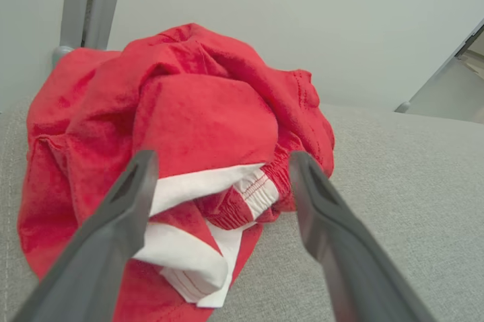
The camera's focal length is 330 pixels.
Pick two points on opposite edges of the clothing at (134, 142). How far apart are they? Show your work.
True span ≈ 20.2 cm
Edges: (51, 73), (256, 244)
Span in the image = √((256 − 51)² + (244 − 73)²) = 267 px
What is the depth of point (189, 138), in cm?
15.1
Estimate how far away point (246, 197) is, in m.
0.173
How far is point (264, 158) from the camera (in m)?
0.167
